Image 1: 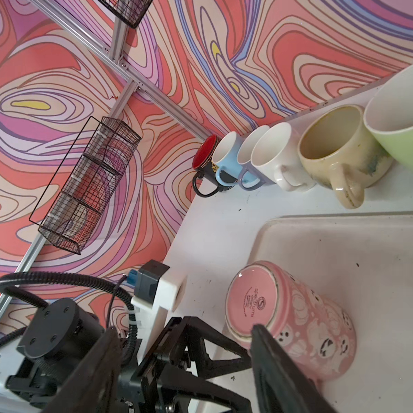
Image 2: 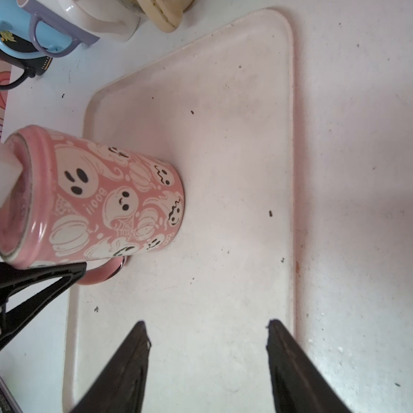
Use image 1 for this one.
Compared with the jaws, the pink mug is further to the right in the image.
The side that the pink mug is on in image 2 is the left.
